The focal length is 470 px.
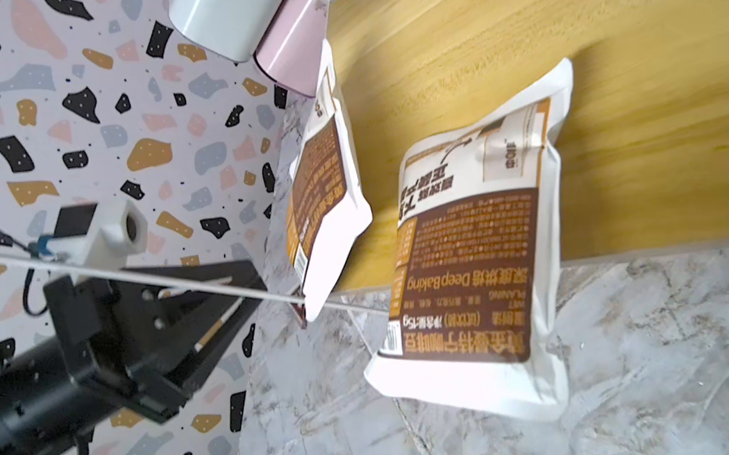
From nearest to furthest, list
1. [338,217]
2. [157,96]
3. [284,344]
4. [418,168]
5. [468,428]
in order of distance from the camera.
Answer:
[418,168] < [338,217] < [468,428] < [284,344] < [157,96]

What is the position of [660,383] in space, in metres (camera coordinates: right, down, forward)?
(0.181, 0.089, 0.257)

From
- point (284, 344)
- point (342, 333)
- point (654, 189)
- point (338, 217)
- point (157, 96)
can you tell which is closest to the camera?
point (654, 189)

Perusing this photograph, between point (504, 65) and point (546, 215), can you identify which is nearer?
point (546, 215)

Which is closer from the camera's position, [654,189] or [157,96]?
[654,189]

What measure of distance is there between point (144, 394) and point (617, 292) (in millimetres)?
297

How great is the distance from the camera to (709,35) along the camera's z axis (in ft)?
0.434

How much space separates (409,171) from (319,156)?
0.066m

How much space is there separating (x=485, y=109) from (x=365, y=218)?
70 millimetres

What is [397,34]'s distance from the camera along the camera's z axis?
0.269m

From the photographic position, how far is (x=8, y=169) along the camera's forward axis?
63.7 centimetres

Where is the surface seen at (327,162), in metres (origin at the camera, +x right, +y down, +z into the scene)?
(-0.017, -0.030, 0.242)

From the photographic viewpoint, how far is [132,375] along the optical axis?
10.64 inches

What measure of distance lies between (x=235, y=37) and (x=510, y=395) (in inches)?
15.68

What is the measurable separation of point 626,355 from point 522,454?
104 millimetres

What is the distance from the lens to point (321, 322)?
0.569m

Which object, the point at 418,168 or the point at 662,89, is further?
the point at 418,168

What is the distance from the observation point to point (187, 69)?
76.5cm

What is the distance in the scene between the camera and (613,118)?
0.153 meters

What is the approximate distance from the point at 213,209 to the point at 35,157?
21.6 cm

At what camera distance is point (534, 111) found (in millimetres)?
159

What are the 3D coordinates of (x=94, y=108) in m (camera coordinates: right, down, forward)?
(-0.352, -0.146, 0.693)

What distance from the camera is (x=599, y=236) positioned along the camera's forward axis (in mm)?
148
